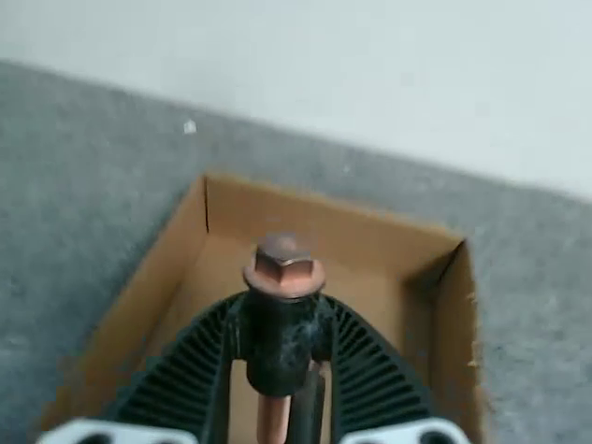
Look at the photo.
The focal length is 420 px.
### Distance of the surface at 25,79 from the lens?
0.38 metres

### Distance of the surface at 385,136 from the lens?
0.36 metres

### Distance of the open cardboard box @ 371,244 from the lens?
0.25 metres

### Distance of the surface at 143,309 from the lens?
0.21 metres

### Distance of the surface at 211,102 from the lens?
0.38 metres

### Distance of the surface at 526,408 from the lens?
0.22 metres

